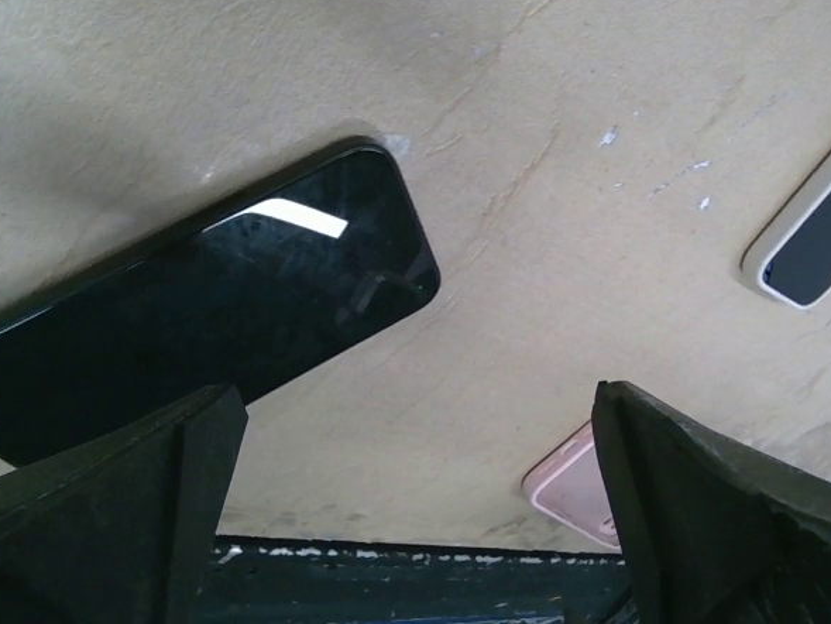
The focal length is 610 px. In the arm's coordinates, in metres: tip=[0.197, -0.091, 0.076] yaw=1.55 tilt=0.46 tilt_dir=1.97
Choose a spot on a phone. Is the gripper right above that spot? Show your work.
Phone: pixel (277, 277)
Going straight down, the gripper lands at: (345, 261)
Offset right in the image: about -0.022 m
Offset up in the image: about 0.001 m
Image right, in the arm's axes = (cos(yaw), sin(yaw)) = (cos(1.55), sin(1.55)) = (0.021, 1.000)
Image up, in the arm's axes = (-sin(yaw), cos(yaw)) = (-1.000, 0.021)
Move = offset right * image right + offset up * image up = -0.022 * (0.021, 1.000) + 0.001 * (-1.000, 0.021) = (-0.001, -0.022) m
New position = tip + move = (0.197, -0.091) + (-0.001, -0.022) = (0.196, -0.113) m
Length of the move = sqrt((-0.001)^2 + (-0.022)^2) = 0.022 m
Lined up (within 0.02 m)? 0.022 >= 0.02, so no
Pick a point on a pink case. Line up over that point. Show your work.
Pink case: pixel (563, 483)
Going straight down, the gripper lands at: (345, 261)
Offset right in the image: about 0.118 m
Offset up in the image: about -0.199 m
Image right, in the arm's axes = (cos(yaw), sin(yaw)) = (cos(1.55), sin(1.55)) = (0.021, 1.000)
Image up, in the arm's axes = (-sin(yaw), cos(yaw)) = (-1.000, 0.021)
Move = offset right * image right + offset up * image up = 0.118 * (0.021, 1.000) + (-0.199) * (-1.000, 0.021) = (0.201, 0.114) m
New position = tip + move = (0.197, -0.091) + (0.201, 0.114) = (0.398, 0.023) m
Length of the move = sqrt(0.201^2 + 0.114^2) = 0.231 m
Lined up before moving (within 0.02 m)? 0.231 >= 0.02, so no
